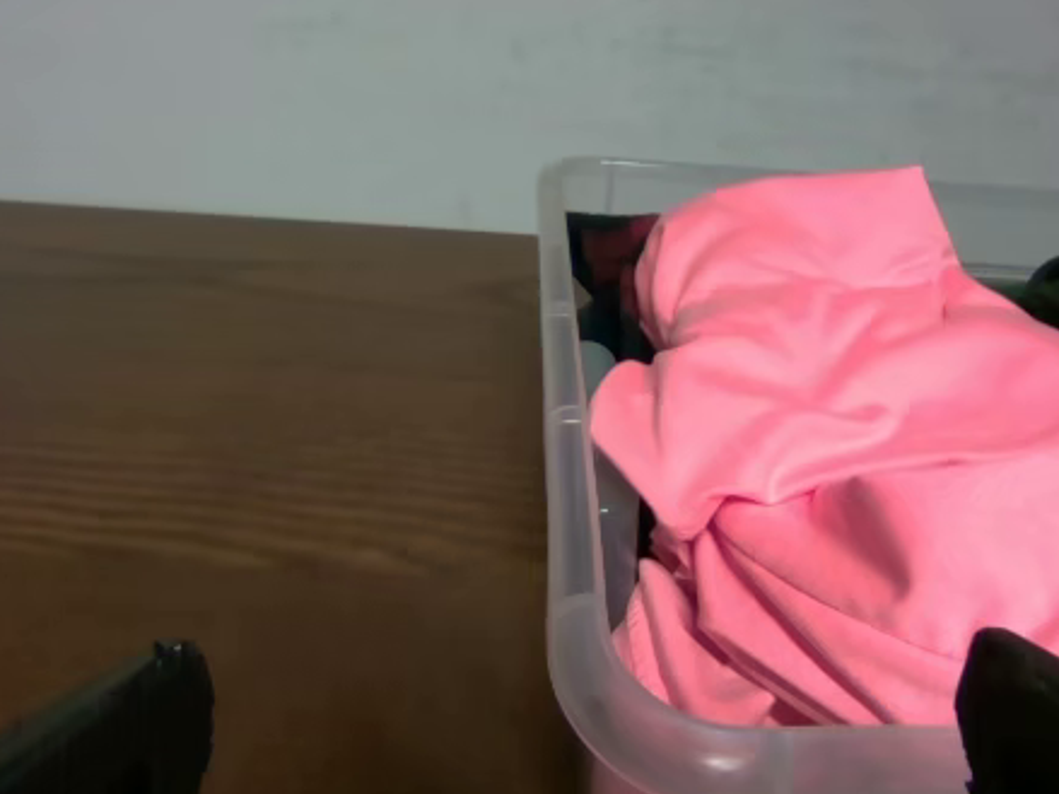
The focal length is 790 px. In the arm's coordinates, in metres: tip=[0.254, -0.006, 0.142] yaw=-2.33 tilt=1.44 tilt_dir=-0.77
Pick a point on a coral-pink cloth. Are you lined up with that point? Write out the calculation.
Coral-pink cloth: at (917, 481)
Where the gripper would land, going straight down: below the picture
Offset right in the picture: about 0.072 m
Offset up in the picture: about 0.060 m
Picture right, in the arm's axes = (cos(yaw), sin(yaw)) = (cos(-2.33), sin(-2.33)) = (-0.688, -0.725)
Picture up, in the arm's axes = (-sin(yaw), cos(yaw)) = (0.725, -0.688)
Move = offset right * picture right + offset up * picture up = 0.072 * (-0.688, -0.725) + 0.060 * (0.725, -0.688) = (-0.006, -0.093) m
New position = tip + move = (0.254, -0.006) + (-0.006, -0.093) = (0.248, -0.099) m
Length of the move = sqrt((-0.006)^2 + (-0.093)^2) = 0.093 m
Lined up (within 0.02 m)? 0.093 >= 0.02, so no
